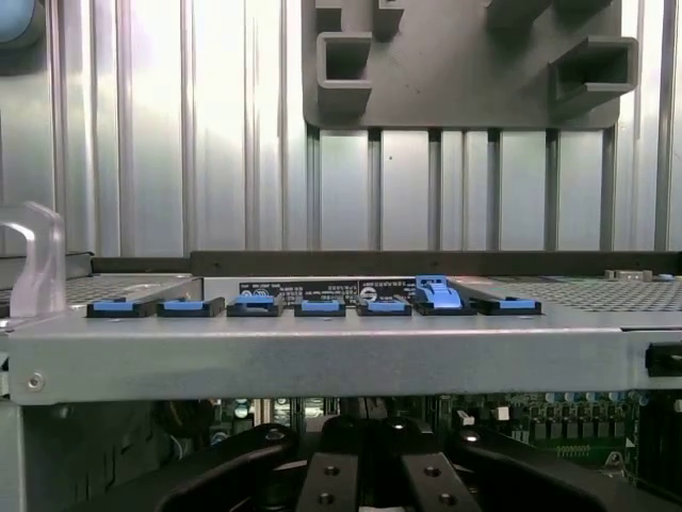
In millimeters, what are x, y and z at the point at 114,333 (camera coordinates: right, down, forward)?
(-55, 18, 102)

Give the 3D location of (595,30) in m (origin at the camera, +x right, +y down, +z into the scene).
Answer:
(0.166, -0.150, 0.270)

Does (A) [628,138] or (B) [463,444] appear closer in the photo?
(B) [463,444]

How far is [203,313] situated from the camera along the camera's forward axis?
121mm

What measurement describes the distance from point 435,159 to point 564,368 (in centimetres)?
19.3

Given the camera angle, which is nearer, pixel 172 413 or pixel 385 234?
pixel 172 413

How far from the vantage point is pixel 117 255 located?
0.262 m

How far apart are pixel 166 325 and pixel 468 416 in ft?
0.667

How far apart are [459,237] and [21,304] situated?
0.763 ft

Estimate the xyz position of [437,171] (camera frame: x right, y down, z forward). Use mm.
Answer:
(64, -59, 275)

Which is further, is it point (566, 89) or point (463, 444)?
point (566, 89)

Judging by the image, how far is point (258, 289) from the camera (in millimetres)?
254

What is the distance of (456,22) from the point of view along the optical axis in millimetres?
264

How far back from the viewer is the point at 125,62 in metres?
0.259

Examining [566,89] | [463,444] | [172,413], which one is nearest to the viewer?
[463,444]

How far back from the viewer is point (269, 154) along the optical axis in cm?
26.6

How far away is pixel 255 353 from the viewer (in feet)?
0.337

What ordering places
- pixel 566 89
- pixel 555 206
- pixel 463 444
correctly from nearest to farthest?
pixel 463 444 → pixel 566 89 → pixel 555 206

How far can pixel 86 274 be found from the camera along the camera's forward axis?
248 millimetres

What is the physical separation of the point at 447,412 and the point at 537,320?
16.1cm

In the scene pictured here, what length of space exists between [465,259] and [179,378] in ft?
0.656

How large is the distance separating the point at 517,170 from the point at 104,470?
27.4cm

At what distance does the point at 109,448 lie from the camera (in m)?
0.150
